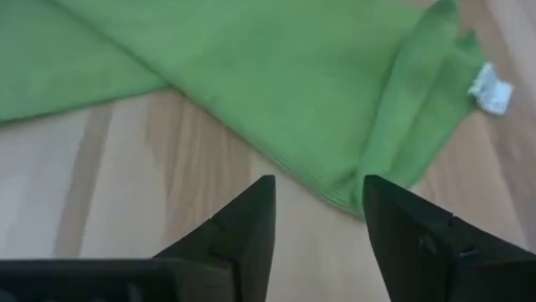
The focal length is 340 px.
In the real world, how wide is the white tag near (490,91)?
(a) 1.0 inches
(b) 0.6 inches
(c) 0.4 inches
(a)
